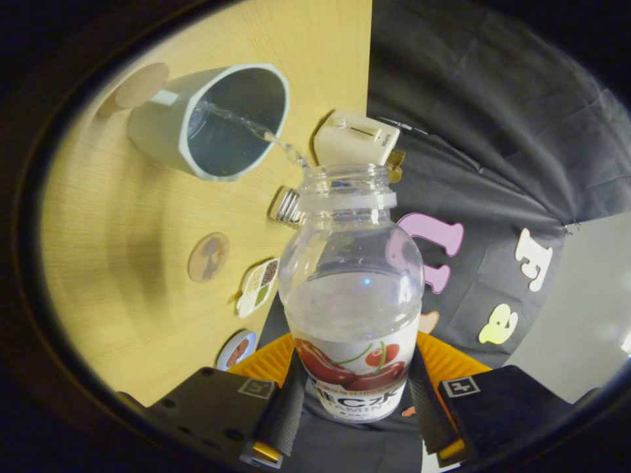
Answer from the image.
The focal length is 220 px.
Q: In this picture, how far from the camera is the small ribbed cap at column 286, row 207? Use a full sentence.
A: The depth at the small ribbed cap at column 286, row 207 is 0.426 meters.
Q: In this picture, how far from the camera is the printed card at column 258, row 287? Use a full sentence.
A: The depth at the printed card at column 258, row 287 is 0.516 meters.
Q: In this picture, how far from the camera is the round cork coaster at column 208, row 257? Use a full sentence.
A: The depth at the round cork coaster at column 208, row 257 is 0.321 meters.
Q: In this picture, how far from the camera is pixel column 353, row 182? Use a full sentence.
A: The depth at pixel column 353, row 182 is 0.086 meters.
